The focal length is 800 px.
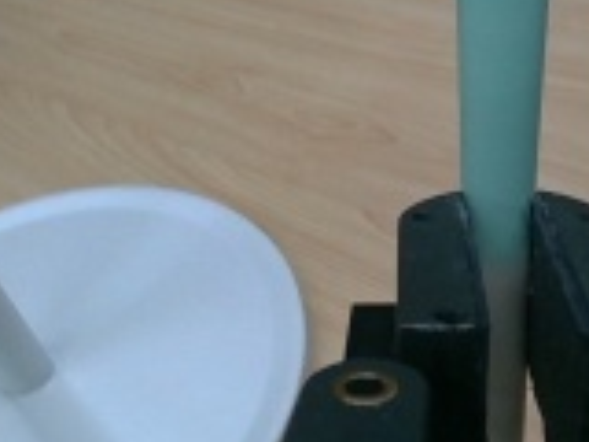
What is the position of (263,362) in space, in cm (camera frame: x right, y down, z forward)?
(-1.0, 5.2, 30.1)

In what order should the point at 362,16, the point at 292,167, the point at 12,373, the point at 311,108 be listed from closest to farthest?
the point at 12,373 < the point at 292,167 < the point at 311,108 < the point at 362,16

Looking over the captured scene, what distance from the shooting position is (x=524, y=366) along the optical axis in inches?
4.44

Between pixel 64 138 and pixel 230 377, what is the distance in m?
0.21

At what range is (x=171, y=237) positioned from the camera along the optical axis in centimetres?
35.9

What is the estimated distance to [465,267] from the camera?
0.08 meters

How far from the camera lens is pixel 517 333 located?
10.8 cm

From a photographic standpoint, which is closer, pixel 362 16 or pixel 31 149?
pixel 31 149

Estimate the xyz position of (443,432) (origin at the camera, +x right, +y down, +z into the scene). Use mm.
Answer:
(15, 21, 77)

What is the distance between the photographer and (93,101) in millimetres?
473

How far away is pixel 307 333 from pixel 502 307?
0.21m

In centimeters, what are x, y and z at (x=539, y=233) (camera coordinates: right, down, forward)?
(2.9, 0.2, 9.1)

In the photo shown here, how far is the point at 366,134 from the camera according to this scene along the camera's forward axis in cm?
40.3

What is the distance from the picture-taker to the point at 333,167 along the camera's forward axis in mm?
389

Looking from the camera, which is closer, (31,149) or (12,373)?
(12,373)

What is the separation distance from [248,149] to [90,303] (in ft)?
0.38

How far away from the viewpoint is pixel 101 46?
20.46 inches

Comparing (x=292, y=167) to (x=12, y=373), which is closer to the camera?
(x=12, y=373)

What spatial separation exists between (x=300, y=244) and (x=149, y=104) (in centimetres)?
15.3

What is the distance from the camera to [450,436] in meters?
0.08

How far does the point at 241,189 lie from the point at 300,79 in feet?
0.30

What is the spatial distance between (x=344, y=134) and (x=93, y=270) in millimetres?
136

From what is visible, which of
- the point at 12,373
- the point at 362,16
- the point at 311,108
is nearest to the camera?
the point at 12,373
